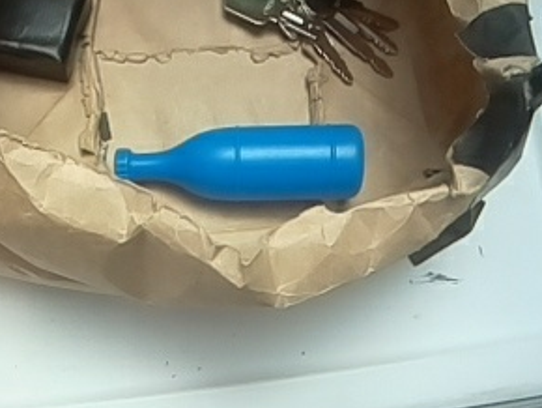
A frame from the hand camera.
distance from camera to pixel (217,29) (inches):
12
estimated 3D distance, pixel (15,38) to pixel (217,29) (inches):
4
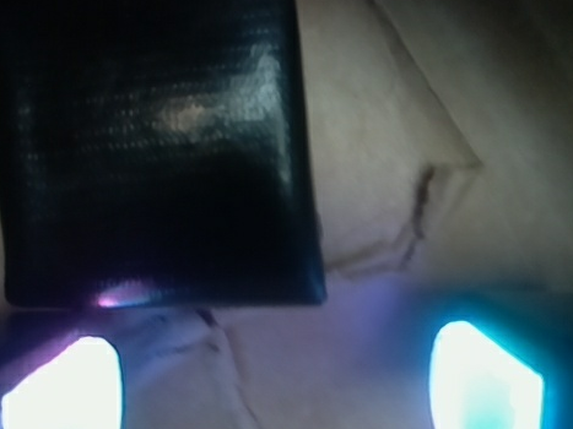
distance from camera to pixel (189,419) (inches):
3
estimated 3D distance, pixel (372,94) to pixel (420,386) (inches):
2
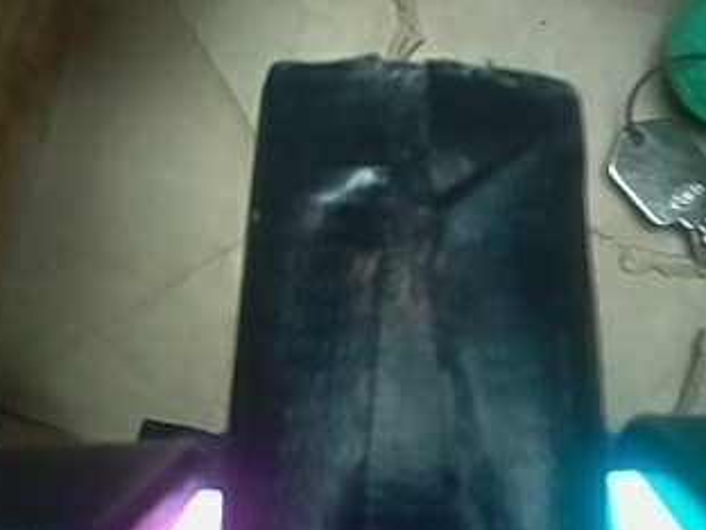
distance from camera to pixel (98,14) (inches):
8
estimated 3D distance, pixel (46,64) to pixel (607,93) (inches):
6
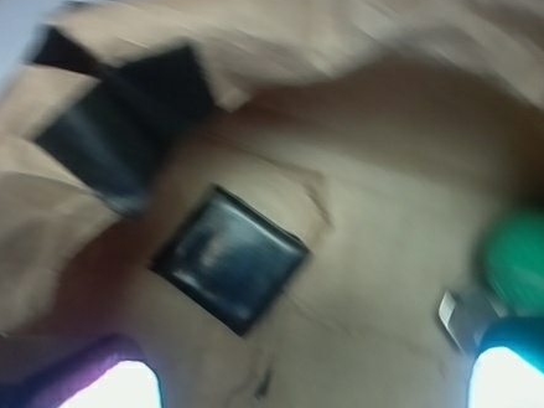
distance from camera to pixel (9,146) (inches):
3
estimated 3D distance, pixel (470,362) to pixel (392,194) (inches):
3
